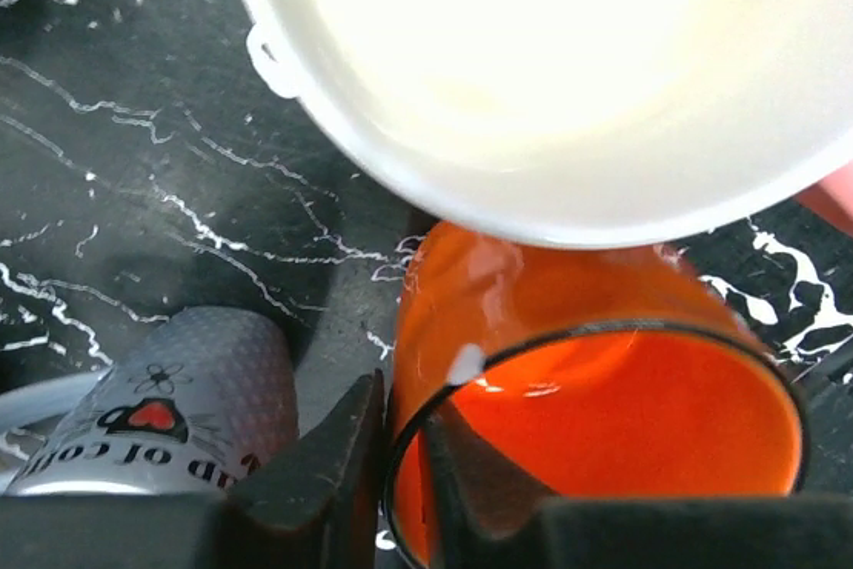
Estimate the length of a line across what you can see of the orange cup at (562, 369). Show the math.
True size: about 7.1 cm
Endpoints: (390, 407), (748, 329)
Size in the image = sqrt((748 - 390)^2 + (407 - 329)^2) = 366 px
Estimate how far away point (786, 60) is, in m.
0.074
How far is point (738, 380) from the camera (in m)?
0.134
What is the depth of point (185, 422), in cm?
13.9
